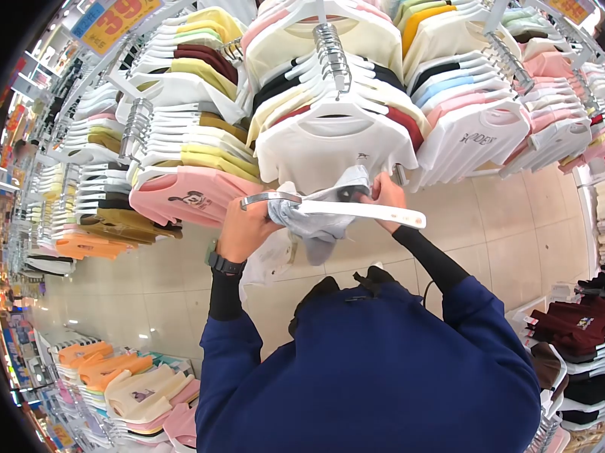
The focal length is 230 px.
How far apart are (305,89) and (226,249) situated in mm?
417

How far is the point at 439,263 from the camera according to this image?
397mm

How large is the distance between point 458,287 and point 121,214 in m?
1.125

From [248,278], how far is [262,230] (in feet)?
0.494

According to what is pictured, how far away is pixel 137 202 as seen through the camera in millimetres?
668

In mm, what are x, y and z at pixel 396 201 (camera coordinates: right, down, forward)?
(179, -49, 414)

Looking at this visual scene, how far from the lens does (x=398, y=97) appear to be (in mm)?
495

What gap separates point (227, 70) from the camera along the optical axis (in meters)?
0.636

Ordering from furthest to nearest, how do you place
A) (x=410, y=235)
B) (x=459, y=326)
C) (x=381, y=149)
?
(x=381, y=149) → (x=410, y=235) → (x=459, y=326)

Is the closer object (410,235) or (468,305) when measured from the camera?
(468,305)

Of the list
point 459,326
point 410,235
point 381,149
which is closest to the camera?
point 459,326

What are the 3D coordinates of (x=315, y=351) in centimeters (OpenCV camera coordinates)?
(1.4, 17.7, 29.4)

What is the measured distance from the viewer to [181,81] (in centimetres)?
49.7

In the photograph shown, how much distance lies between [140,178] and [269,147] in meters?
0.416

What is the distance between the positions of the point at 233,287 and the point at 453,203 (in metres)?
1.789

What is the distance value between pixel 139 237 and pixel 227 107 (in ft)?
3.125

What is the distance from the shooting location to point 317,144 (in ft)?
1.923

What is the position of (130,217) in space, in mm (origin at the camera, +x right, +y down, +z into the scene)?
(-751, -46, 803)

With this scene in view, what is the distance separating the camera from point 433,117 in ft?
1.704

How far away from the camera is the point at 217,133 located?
636 millimetres

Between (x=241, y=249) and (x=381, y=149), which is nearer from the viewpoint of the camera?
(x=241, y=249)

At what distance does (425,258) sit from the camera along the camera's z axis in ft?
1.344
